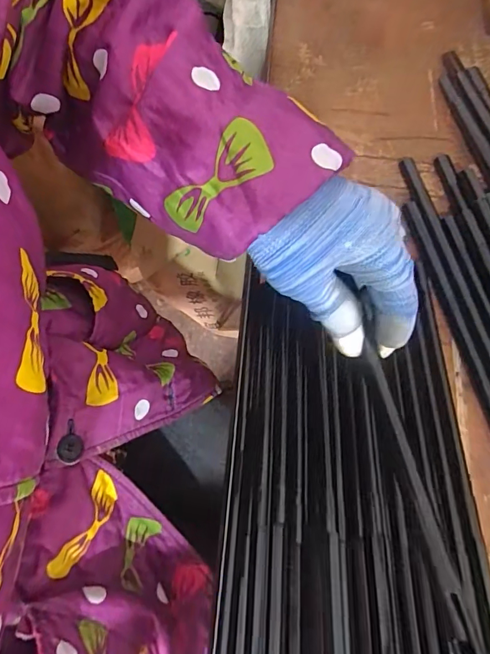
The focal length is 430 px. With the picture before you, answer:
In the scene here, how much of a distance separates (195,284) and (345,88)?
0.398m

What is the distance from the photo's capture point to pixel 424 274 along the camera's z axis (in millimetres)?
342

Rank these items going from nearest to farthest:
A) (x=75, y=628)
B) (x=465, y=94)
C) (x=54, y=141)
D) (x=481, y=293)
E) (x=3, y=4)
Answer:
(x=3, y=4) → (x=54, y=141) → (x=75, y=628) → (x=481, y=293) → (x=465, y=94)

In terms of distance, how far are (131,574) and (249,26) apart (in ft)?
1.689

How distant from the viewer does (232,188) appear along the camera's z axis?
0.199 m

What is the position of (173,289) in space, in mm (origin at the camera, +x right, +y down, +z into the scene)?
(-125, -71, 721)

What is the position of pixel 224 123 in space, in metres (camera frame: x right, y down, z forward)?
(-0.010, -0.100, 0.192)

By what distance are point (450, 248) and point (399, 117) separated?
13.3 centimetres

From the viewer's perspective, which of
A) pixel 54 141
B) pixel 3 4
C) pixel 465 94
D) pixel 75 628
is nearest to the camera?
pixel 3 4

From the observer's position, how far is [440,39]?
39.3 centimetres

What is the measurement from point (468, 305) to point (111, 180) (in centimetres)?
27.8

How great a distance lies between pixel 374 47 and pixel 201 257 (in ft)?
1.202

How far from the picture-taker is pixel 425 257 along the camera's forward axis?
34.4 centimetres

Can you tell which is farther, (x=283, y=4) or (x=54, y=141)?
(x=283, y=4)

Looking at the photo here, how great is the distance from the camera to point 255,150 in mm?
195

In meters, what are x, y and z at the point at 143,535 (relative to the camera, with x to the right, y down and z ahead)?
(-0.085, 0.162, 0.378)

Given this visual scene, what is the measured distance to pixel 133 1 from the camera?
19.0 centimetres

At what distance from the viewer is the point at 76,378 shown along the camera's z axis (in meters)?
0.344

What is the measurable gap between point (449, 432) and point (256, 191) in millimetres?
223

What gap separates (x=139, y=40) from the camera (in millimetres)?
198

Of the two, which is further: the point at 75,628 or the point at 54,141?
the point at 75,628

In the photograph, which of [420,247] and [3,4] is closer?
[3,4]

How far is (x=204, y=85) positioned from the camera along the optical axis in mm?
195
